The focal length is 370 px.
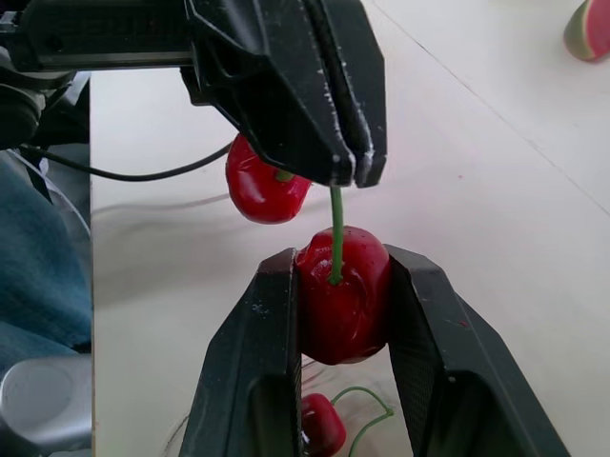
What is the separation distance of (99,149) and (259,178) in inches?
13.09

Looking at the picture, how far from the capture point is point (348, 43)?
60 mm

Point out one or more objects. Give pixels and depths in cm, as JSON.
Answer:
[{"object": "thin green stem", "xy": [335, 228], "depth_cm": 7.7}, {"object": "gripped cherry", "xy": [341, 304], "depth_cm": 7.6}]

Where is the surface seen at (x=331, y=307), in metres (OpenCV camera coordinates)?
(0.005, 0.016, 0.076)

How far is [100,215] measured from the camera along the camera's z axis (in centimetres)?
31.8

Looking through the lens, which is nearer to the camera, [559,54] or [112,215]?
[112,215]

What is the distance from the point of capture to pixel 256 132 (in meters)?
0.068

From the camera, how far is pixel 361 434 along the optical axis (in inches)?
8.06

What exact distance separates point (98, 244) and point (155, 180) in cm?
7.3

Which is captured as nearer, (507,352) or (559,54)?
(507,352)

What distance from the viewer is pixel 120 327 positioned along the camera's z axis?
0.256 m

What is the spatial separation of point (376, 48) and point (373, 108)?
13mm

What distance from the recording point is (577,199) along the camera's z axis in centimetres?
29.4

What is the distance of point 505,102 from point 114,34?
1.240ft

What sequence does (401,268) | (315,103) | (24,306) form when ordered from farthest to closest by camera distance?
1. (24,306)
2. (401,268)
3. (315,103)

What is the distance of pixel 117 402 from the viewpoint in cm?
22.6

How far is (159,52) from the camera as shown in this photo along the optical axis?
0.103 m

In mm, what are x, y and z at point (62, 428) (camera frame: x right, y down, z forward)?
(-230, 189, 352)
